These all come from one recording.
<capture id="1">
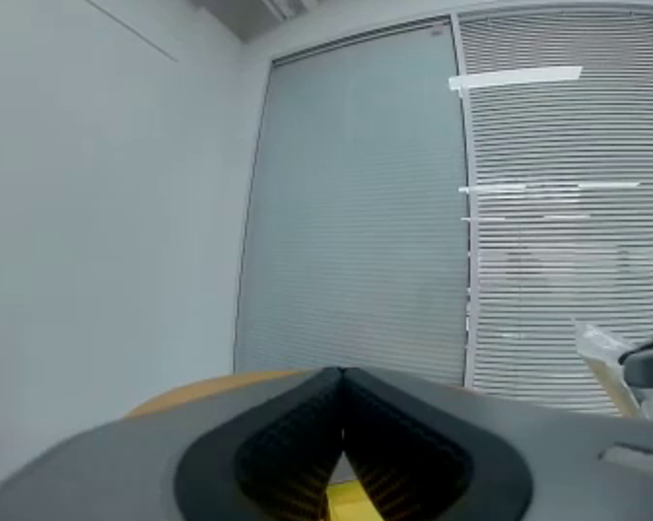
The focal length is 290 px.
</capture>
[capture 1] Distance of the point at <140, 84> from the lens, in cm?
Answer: 115.8
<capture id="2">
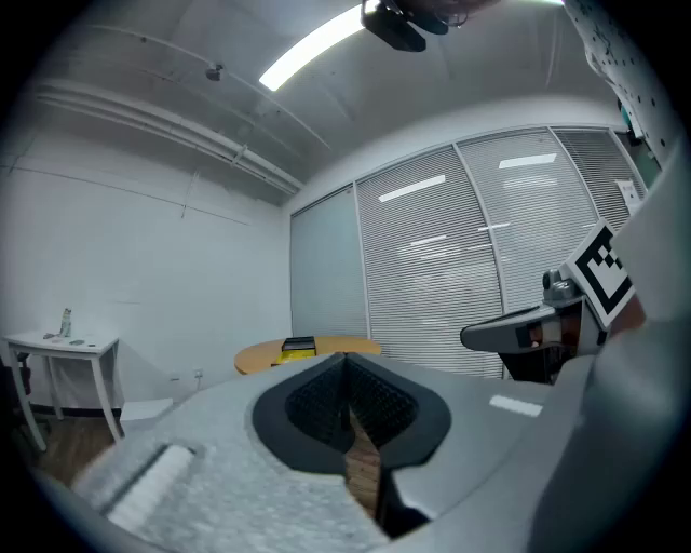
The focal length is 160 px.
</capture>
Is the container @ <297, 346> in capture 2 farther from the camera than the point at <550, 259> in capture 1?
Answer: Yes.
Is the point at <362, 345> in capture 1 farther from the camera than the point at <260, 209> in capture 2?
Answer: No.
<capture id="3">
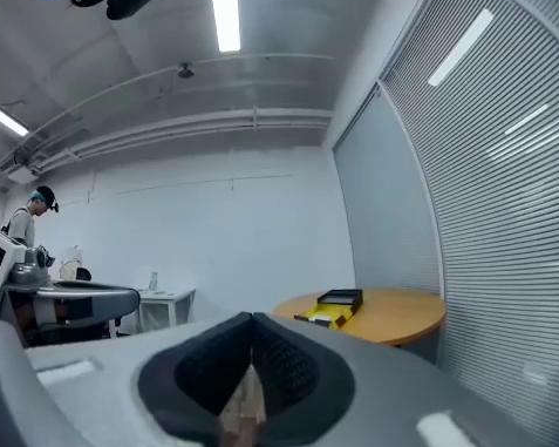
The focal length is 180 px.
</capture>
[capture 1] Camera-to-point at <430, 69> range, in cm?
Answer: 101.1
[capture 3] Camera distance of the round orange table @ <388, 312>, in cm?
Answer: 78.6
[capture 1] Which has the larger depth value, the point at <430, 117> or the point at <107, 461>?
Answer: point at <430, 117>
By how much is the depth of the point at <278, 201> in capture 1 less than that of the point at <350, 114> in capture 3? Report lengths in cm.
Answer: 39.0
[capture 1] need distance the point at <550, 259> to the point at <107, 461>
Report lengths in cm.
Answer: 109.5
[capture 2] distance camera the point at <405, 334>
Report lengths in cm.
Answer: 126.4
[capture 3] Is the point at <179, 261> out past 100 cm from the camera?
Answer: Yes.
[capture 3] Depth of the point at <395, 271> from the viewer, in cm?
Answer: 135.2
